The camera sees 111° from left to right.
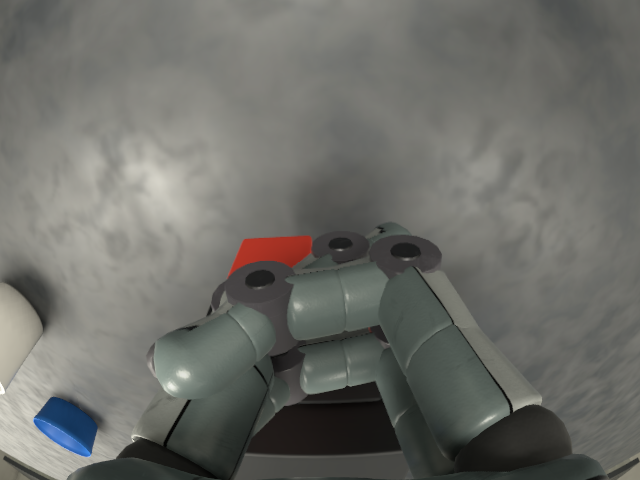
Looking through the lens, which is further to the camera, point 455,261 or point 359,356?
point 455,261

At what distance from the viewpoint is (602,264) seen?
0.721 feet

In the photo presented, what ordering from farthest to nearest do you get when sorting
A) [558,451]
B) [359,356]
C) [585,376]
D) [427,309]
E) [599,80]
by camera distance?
[585,376]
[599,80]
[359,356]
[427,309]
[558,451]

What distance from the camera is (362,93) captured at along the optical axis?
0.166m

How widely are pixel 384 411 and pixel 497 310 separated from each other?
0.489ft

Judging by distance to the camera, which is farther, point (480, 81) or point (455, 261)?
point (455, 261)

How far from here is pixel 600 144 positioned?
0.169 meters

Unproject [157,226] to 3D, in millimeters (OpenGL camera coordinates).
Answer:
(-111, 9, -208)

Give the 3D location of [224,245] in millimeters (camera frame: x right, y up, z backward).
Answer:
(-64, -4, -215)

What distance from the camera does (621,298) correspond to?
0.241m

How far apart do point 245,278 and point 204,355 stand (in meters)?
0.021

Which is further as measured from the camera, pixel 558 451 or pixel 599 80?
pixel 599 80

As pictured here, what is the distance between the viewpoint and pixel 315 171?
0.189 m

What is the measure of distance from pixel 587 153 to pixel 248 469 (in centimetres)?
29.1

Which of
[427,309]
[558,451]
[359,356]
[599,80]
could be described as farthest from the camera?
[599,80]

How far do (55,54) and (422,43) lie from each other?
9.05 inches

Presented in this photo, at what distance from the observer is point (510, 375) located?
44 mm

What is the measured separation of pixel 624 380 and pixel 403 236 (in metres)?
0.566

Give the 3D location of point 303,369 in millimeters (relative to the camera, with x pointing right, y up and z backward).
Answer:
(-4, -33, -79)

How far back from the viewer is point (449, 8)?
139 millimetres

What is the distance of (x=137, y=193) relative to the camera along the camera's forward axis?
19.6 cm

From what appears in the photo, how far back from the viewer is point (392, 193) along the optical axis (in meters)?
0.195

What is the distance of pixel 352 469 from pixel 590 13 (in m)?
0.305
